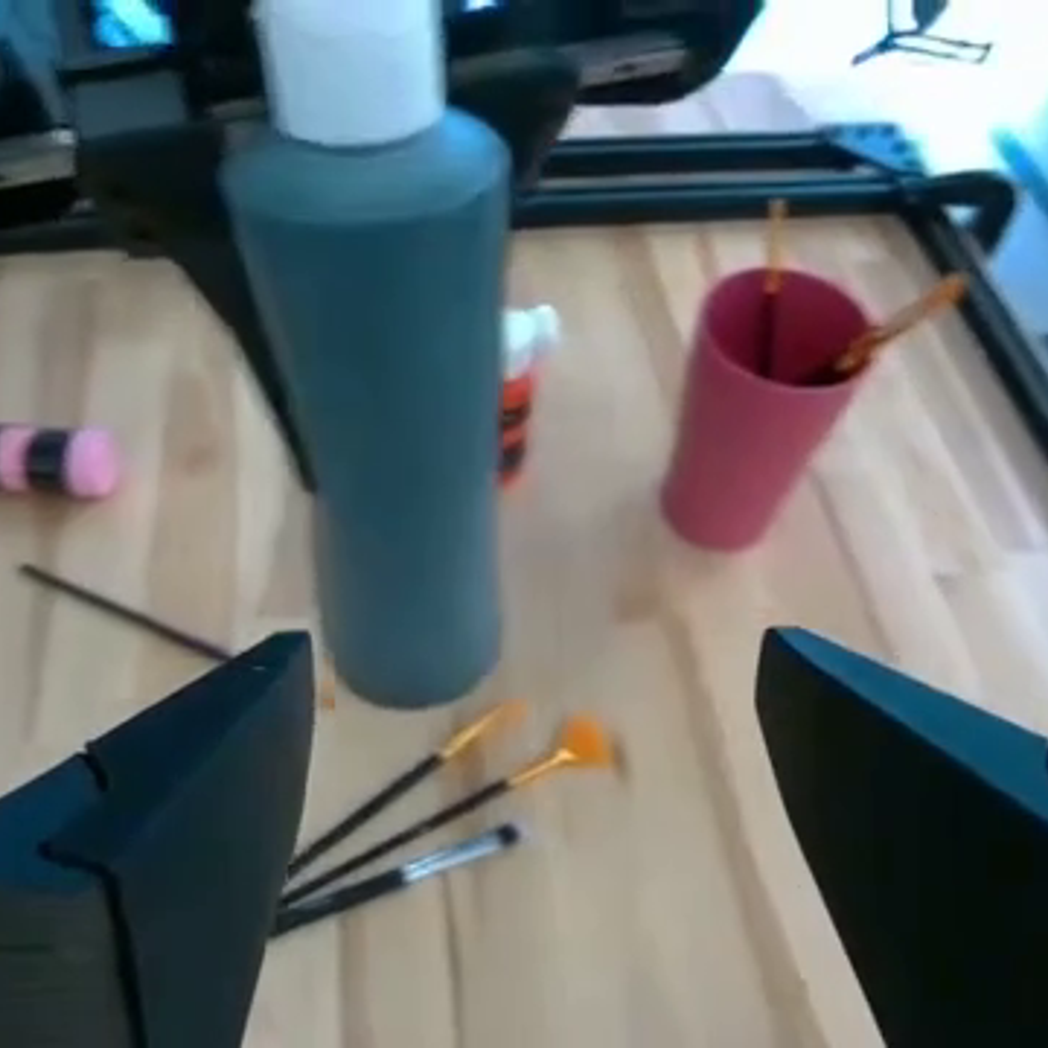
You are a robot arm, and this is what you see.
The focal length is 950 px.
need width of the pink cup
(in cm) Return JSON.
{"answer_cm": 6.4}
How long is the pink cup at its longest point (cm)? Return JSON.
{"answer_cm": 13.7}
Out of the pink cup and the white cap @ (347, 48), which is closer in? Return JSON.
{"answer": "white cap"}
